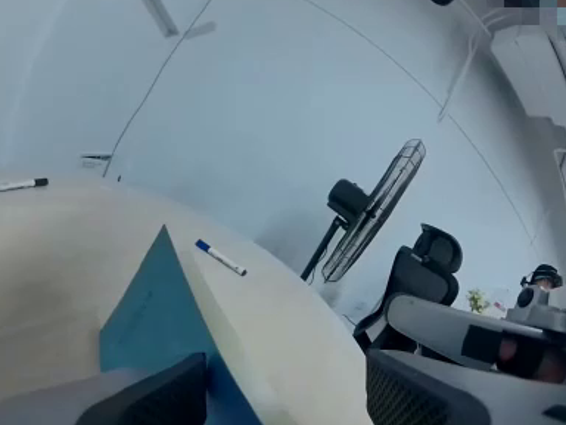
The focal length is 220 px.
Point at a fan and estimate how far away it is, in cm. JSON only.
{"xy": [363, 214], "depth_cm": 100.4}
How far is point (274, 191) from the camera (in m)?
1.489
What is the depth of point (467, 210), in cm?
190.5
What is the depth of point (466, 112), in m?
1.560
